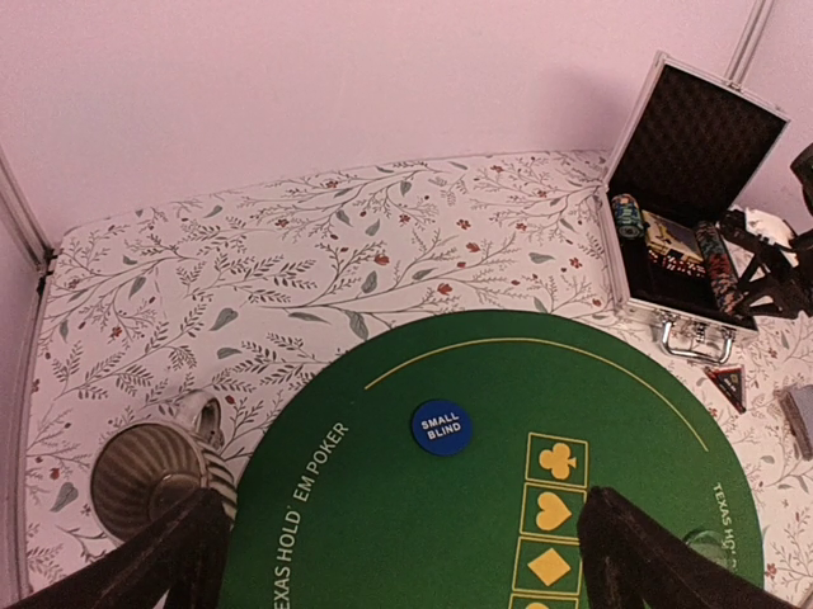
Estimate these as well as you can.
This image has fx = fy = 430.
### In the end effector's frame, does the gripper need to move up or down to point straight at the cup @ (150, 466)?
down

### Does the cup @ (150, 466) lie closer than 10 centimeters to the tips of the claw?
no

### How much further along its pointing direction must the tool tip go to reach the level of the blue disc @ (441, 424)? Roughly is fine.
about 8 inches

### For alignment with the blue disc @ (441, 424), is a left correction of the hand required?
no

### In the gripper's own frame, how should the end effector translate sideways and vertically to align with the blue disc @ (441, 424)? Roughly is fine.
right by 1 inch / down by 6 inches

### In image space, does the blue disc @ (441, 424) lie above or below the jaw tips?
above

